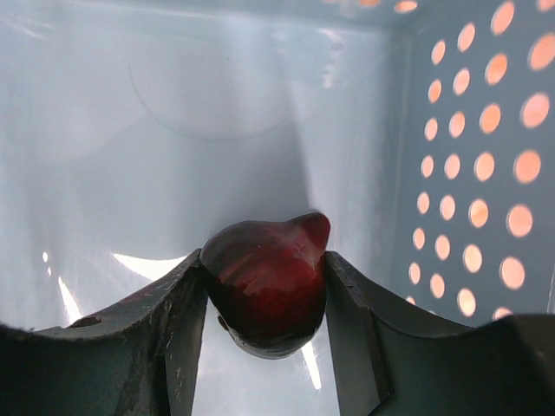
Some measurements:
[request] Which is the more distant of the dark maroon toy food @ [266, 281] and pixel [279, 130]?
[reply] I'd go with pixel [279, 130].
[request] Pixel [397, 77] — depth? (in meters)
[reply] Pixel [397, 77] sits about 0.147 meters away.
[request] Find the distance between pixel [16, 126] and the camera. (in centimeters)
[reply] Approximately 13.8 centimeters.
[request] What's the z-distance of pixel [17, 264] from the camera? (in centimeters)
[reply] Roughly 14.4 centimeters.
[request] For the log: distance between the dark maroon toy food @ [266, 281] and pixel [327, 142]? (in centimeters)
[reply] Close to 7.1 centimeters.
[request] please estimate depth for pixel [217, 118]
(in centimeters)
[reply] 14.6 centimeters.
